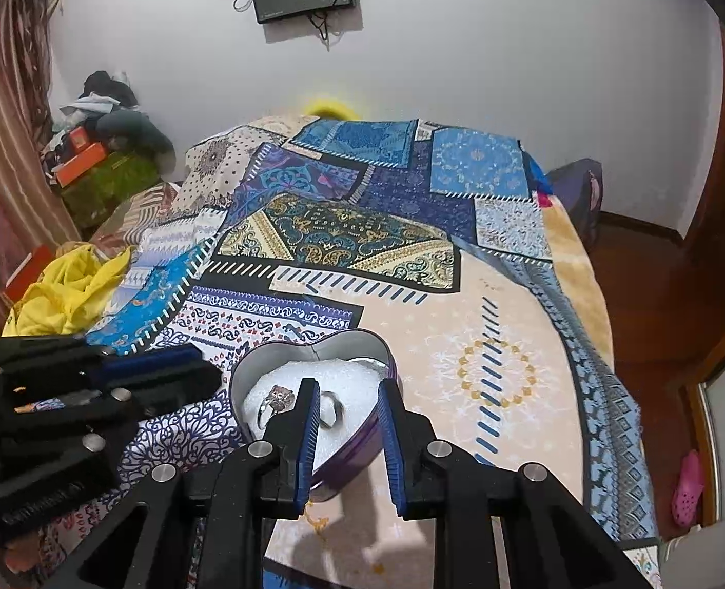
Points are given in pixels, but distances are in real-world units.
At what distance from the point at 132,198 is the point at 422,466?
131.0 cm

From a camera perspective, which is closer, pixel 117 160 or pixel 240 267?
pixel 240 267

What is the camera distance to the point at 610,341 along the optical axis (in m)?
0.336

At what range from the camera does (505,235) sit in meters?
0.463

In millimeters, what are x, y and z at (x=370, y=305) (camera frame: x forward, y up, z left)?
(251, -8, -6)

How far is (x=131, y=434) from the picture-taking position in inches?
3.14

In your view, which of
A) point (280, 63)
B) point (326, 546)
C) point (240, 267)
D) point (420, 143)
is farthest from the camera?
point (280, 63)

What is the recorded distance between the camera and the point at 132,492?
0.049 metres

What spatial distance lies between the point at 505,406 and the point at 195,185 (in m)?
0.630

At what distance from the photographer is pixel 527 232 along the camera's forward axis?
1.511 feet

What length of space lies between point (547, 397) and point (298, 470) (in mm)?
167

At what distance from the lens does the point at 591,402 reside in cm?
16.3

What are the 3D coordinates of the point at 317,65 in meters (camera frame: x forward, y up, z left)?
(1.069, 0.964, 0.171)

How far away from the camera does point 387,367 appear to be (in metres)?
0.178

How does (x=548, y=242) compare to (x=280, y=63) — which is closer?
(x=548, y=242)

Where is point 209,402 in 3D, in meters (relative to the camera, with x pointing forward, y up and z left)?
(0.202, -0.078, 0.111)

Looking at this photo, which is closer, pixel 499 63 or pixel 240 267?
pixel 240 267

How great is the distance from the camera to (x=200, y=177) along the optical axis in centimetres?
54.7

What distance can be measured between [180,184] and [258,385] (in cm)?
96.2

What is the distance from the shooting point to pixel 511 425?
0.159m

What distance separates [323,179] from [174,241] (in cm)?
28.8

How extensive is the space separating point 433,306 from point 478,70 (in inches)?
49.09

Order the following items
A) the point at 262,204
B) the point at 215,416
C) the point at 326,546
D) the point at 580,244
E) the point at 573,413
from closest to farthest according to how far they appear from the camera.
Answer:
1. the point at 326,546
2. the point at 573,413
3. the point at 215,416
4. the point at 262,204
5. the point at 580,244
